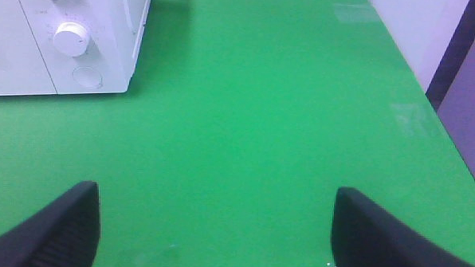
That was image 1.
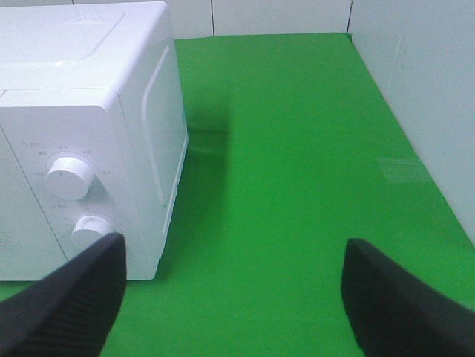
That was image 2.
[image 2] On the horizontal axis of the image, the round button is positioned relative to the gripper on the left.
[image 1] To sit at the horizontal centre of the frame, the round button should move right.
